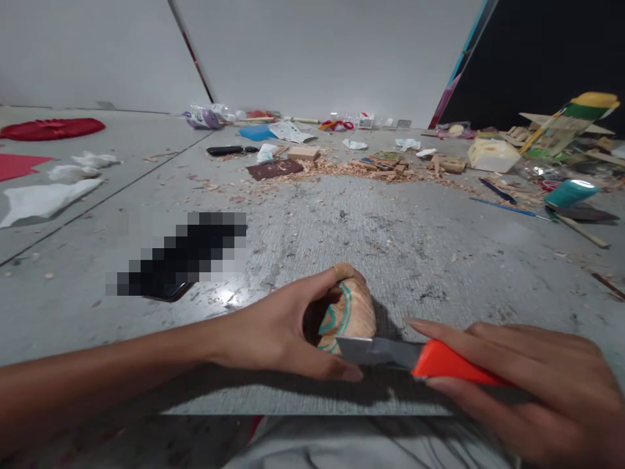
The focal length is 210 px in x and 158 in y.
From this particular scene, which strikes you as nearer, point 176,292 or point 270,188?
point 176,292

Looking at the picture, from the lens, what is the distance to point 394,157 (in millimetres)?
537

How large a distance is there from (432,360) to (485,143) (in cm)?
69.7

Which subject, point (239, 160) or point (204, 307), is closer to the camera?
point (204, 307)

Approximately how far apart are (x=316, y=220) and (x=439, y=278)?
222 mm

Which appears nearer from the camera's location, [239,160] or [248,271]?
[248,271]

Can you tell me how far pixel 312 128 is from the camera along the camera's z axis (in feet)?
2.48

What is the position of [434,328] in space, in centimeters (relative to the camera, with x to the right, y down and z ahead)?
(8.5, 8.7, 13.7)

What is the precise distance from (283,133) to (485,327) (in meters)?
0.78

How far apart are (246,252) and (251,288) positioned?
75 millimetres

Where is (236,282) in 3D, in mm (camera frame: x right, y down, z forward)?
(-93, 80, 284)

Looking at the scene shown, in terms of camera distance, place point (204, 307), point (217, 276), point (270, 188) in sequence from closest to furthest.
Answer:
1. point (204, 307)
2. point (217, 276)
3. point (270, 188)

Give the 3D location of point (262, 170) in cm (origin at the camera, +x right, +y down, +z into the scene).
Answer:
(-11.2, -19.5, 50.4)

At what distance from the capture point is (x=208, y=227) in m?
0.37

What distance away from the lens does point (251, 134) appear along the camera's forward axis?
2.181 ft

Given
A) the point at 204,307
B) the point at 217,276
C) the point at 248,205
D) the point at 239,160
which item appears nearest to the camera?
the point at 204,307

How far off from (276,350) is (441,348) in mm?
108

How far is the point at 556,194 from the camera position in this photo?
37.9 centimetres

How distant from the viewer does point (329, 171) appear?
502 millimetres

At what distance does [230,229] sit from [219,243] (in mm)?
38

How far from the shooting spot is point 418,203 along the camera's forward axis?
0.40 m

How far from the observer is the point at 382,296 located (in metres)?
0.25

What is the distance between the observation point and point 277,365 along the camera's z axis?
0.471ft
